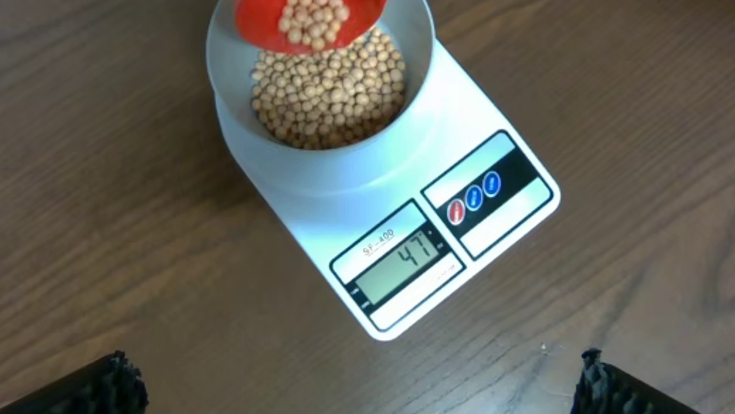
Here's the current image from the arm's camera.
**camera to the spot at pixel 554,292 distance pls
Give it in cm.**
~29.6 centimetres

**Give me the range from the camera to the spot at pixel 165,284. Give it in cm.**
~30.3 centimetres

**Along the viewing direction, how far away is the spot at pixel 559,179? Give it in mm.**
~310 millimetres

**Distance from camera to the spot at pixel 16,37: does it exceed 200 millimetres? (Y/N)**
Y

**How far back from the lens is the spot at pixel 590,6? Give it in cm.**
~33.2 centimetres

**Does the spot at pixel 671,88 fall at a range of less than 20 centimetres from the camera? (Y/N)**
N

